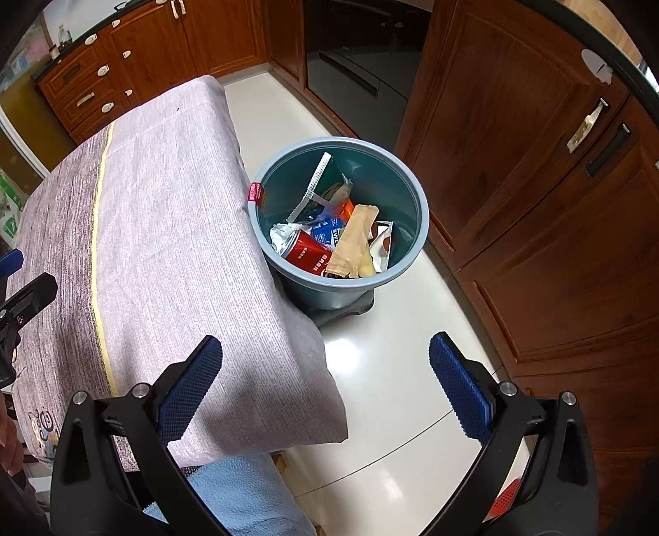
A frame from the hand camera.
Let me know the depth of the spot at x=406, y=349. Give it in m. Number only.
0.658
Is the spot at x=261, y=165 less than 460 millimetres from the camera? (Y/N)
N.
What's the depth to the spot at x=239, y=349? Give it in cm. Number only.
19.0
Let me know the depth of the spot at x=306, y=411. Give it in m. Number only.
0.176
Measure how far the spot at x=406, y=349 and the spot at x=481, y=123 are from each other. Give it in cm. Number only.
58.9
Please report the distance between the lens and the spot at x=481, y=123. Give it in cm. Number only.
34.9
